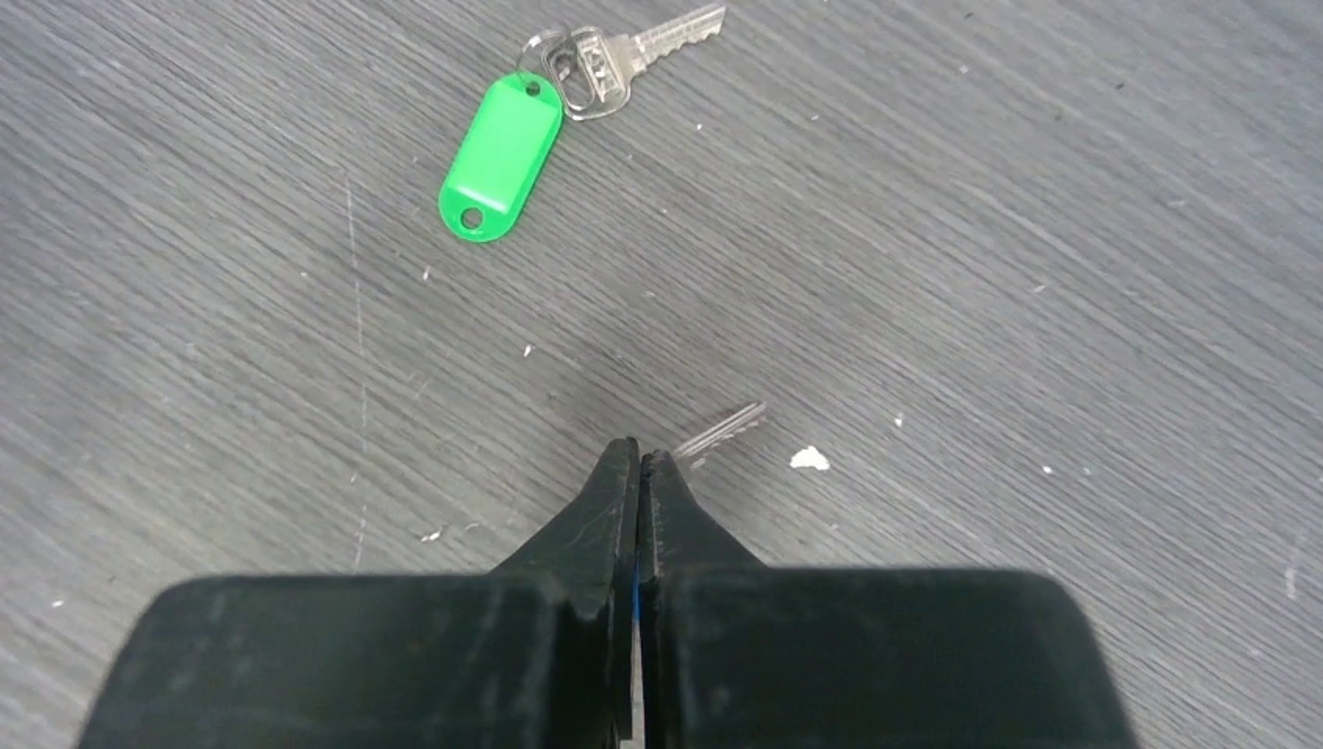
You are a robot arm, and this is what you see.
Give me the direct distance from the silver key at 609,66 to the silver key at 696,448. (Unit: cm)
Just about 10.8 cm.
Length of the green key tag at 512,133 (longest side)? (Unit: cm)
Somewhere around 4.9 cm.
